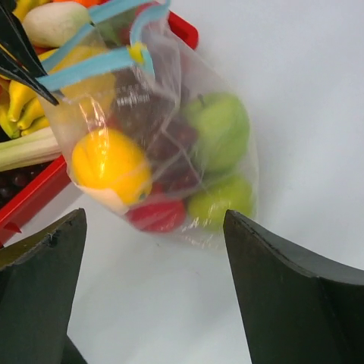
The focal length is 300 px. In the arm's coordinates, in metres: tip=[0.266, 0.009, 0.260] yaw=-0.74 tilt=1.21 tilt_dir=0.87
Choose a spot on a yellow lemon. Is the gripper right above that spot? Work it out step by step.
Yellow lemon: pixel (109, 162)
Going straight down, the gripper lands at: (177, 257)
Gap right in the image ≈ -0.047 m
Gap up in the image ≈ 0.065 m
Image right, in the arm's axes = (cos(yaw), sin(yaw)) = (cos(-0.74), sin(-0.74)) = (0.738, -0.674)
Image up, in the arm's axes = (-sin(yaw), cos(yaw)) = (0.674, 0.738)
Move = gap right × image right + gap up × image up = -0.047 × (0.738, -0.674) + 0.065 × (0.674, 0.738) = (0.009, 0.080) m
New position = tip + move = (0.266, 0.009) + (0.009, 0.080) = (0.275, 0.089) m
Length of the move = √(0.009² + 0.080²) = 0.081 m
Lined up (within 0.02 m)? 0.081 ≥ 0.02, so no
